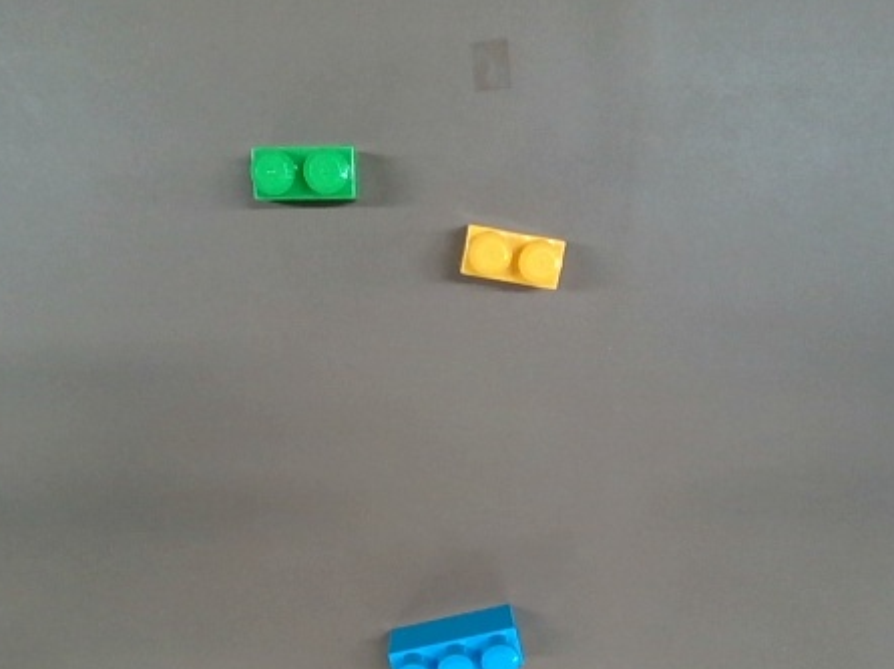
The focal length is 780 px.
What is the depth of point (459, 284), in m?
0.528
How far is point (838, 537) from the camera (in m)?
0.575
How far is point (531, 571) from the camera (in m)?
0.582
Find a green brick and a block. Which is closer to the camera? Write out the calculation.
Green brick: at (314, 171), depth ≈ 46.0 cm
Block: at (449, 649), depth ≈ 55.6 cm
Depths: 46.0 < 55.6
Closer to the camera: green brick
